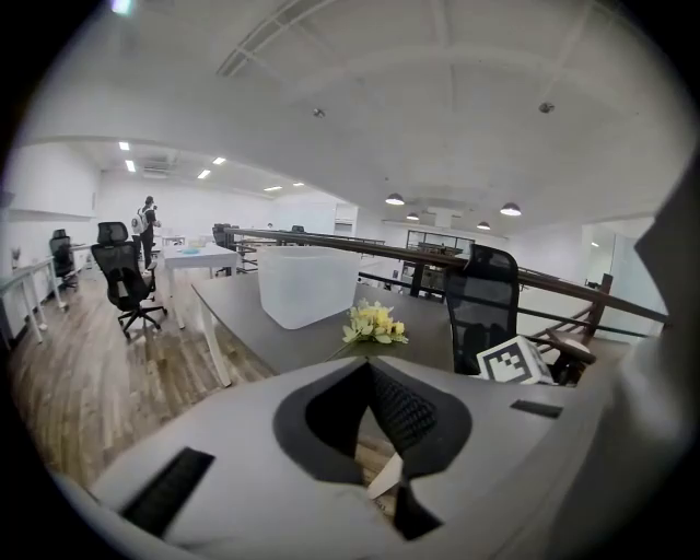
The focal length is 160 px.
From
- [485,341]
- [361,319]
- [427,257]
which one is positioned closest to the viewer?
[361,319]

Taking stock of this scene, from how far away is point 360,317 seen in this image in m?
0.48

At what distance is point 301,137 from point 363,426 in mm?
4145

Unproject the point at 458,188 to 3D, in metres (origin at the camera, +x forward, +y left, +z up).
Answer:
(4.339, -3.018, 2.671)

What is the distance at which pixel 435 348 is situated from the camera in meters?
0.47

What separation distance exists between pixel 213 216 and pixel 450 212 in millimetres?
8066

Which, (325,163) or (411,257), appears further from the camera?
(325,163)

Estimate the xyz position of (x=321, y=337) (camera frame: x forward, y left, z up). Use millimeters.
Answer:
(459, 117, -184)

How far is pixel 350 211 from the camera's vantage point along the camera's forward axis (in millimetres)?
6110

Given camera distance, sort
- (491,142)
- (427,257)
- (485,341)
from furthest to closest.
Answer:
(491,142) → (427,257) → (485,341)

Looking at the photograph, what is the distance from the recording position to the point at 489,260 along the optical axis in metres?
0.68

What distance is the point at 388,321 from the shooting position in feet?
1.62

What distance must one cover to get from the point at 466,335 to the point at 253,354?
31.74 inches

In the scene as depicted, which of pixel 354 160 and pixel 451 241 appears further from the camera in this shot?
pixel 451 241

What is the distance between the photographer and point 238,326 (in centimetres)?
42.7

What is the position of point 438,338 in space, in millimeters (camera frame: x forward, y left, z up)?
(530, -270, -225)

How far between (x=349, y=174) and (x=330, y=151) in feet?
3.51

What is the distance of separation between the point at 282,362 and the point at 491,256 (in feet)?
3.09

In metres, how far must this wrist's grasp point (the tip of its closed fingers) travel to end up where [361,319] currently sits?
0.37

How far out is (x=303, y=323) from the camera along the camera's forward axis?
496mm

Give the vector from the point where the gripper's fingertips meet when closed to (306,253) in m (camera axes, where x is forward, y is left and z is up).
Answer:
(0.614, 0.254, 0.152)

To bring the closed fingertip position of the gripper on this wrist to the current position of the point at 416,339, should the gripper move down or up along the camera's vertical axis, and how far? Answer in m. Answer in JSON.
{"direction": "down", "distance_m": 0.163}

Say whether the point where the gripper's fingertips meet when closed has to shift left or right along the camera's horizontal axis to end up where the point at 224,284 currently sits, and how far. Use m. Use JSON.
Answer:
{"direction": "left", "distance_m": 0.709}

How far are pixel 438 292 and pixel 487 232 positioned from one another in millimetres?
6288

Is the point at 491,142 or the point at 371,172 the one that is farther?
the point at 371,172

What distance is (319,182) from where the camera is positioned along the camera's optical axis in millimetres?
3583

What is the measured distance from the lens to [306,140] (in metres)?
2.83
